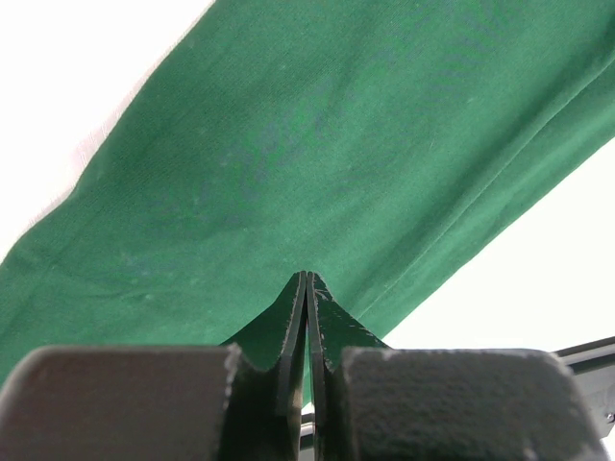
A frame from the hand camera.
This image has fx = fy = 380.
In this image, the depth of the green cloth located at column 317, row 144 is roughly 16.6 centimetres.
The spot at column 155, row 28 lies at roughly 13.1 centimetres from the camera.
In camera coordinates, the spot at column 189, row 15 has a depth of 13.2 centimetres.
